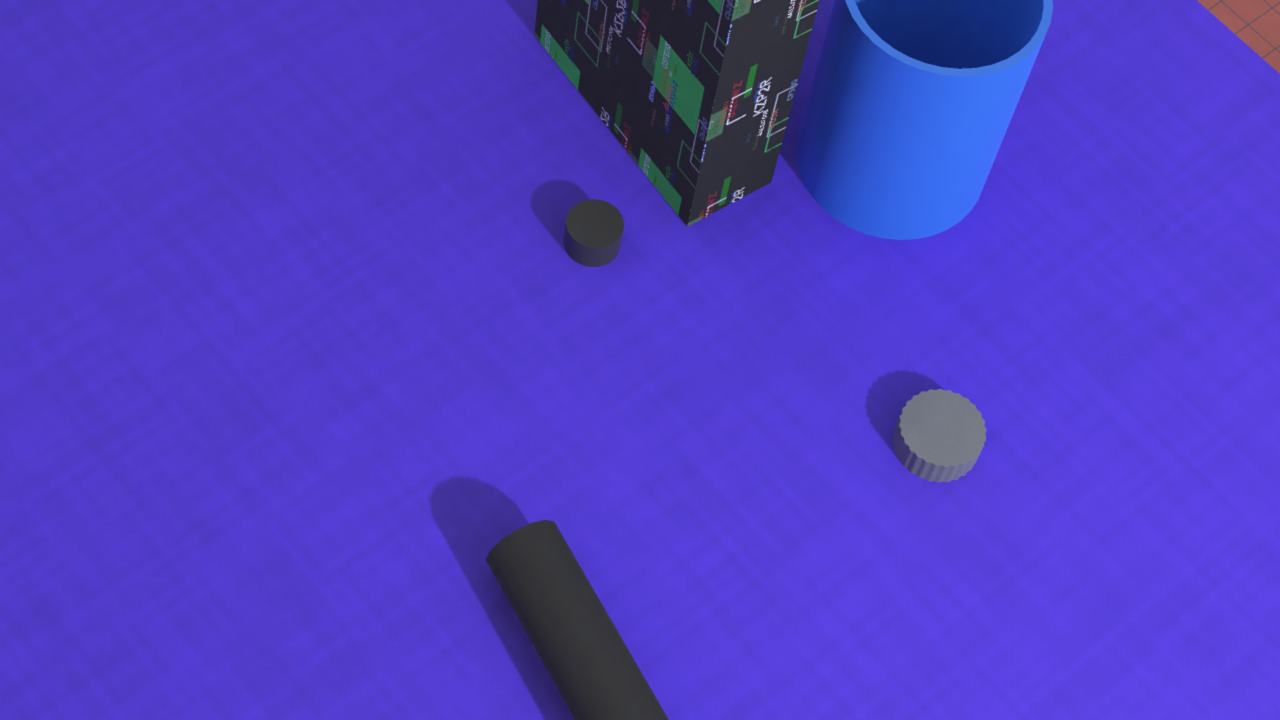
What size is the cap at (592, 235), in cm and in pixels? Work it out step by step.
Physical size ~ 2.3 cm
Edge pixels: (588, 266), (598, 200)
Size in pixels = sqrt((598 - 588)**2 + (266 - 200)**2) = 67 px
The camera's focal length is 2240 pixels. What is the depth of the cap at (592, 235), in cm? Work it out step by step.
Depth = focal length * physical size / size in pixels = 2240 * 2.3 / 67 = 76.9 cm
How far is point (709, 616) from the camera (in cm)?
70.8
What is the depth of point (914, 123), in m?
0.729
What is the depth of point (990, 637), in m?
0.714
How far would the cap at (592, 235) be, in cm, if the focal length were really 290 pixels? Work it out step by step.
Depth = focal length * physical size / size in pixels = 290 * 2.3 / 67 = 10.0 cm
